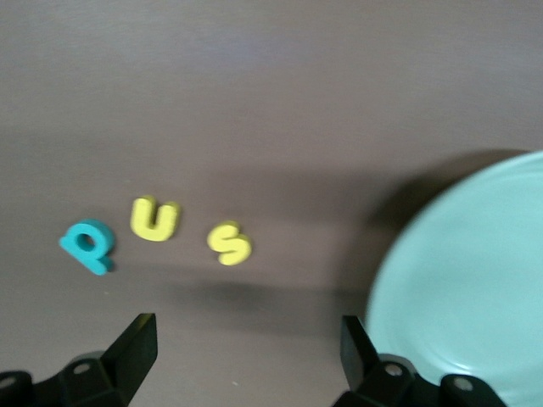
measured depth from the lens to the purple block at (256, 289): not visible
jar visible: no
